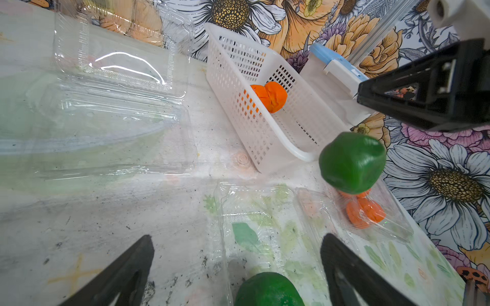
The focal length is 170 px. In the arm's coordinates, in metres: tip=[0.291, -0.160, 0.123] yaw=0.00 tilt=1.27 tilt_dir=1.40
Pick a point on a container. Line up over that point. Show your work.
Container: at (268, 242)
Spot straight below the gripper: (185, 278)
Error right in the picture ≈ 0.105 m
Error up in the picture ≈ 0.045 m
Picture right, in the arm's axes = (cos(yaw), sin(yaw)) = (cos(0.00), sin(0.00)) = (1.000, 0.000)
Picture up, in the arm's axes = (-sin(yaw), cos(yaw)) = (0.000, 1.000)
Move = error right · picture right + error up · picture up = 0.105 · (1.000, 0.000) + 0.045 · (0.000, 1.000) = (0.105, 0.045) m
Target = tip + move = (0.291, -0.160) + (0.105, 0.045) = (0.396, -0.115) m
Distance to move = √(0.105² + 0.045²) = 0.114 m
Lined up before moving (within 0.02 m)? 0.114 ≥ 0.02, so no
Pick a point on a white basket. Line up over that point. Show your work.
White basket: at (307, 131)
Spot straight below the gripper: (185, 278)
Error right in the picture ≈ 0.255 m
Error up in the picture ≈ 0.317 m
Picture right, in the arm's axes = (cos(yaw), sin(yaw)) = (cos(0.00), sin(0.00)) = (1.000, 0.000)
Picture up, in the arm's axes = (-sin(yaw), cos(yaw)) = (0.000, 1.000)
Move = error right · picture right + error up · picture up = 0.255 · (1.000, 0.000) + 0.317 · (0.000, 1.000) = (0.255, 0.317) m
Target = tip + move = (0.291, -0.160) + (0.255, 0.317) = (0.546, 0.157) m
Distance to move = √(0.255² + 0.317²) = 0.407 m
Lined up before moving (within 0.02 m)? 0.407 ≥ 0.02, so no
